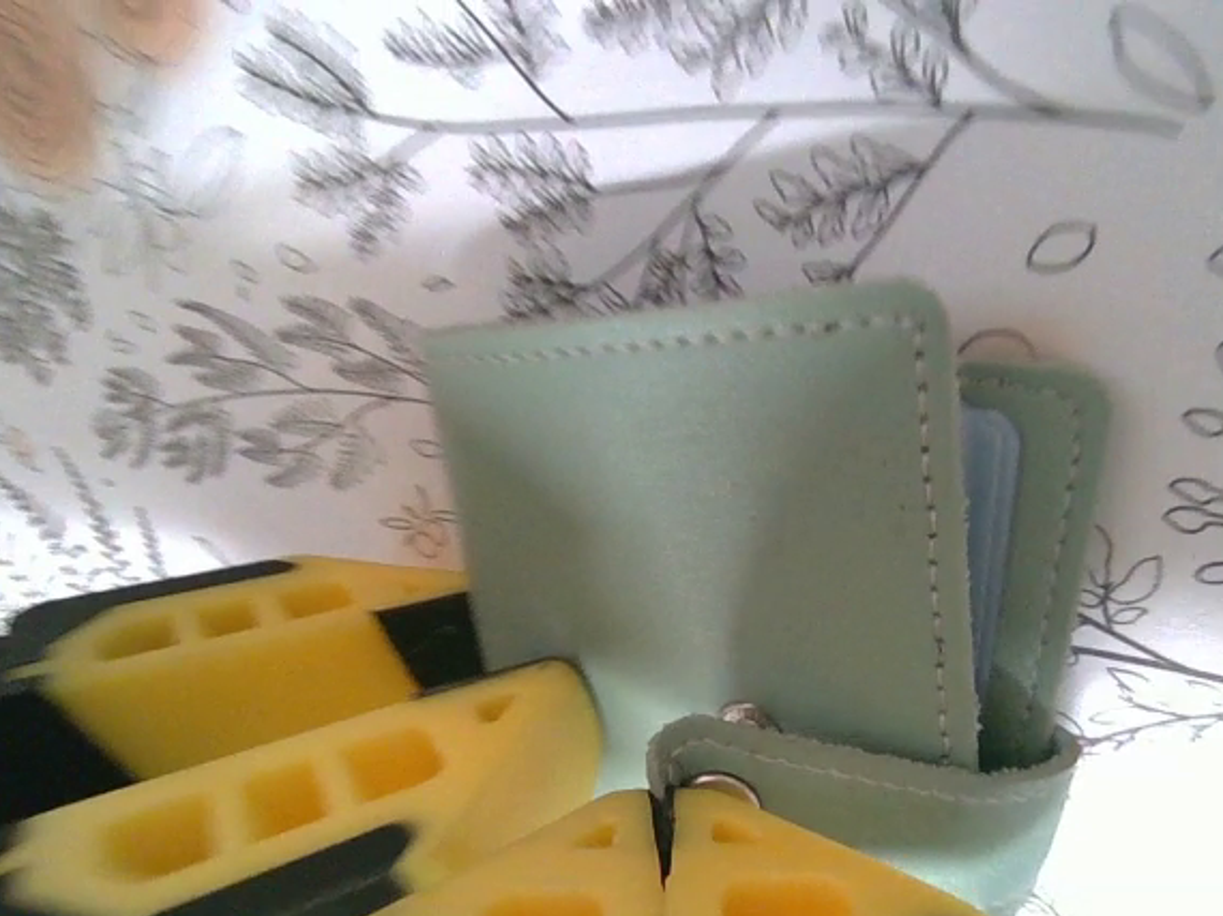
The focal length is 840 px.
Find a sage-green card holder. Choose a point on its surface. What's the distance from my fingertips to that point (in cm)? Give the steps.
Where the fingertips would meet: at (662, 833), depth ≈ 9.3 cm
Sage-green card holder: at (711, 494), depth ≈ 9.0 cm
Ahead = object depth - fingertip depth = 9.0 - 9.3 = -0.3 cm
Right of the fingertips ≈ 0.5 cm
Down from the fingertips ≈ -3.8 cm
Distance = √(ahead² + right² + down²) = √((-0.3)² + 0.5² + (-3.8)²) = 3.8 cm
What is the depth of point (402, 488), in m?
0.143
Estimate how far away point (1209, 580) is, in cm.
8.9
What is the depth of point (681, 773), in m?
0.093
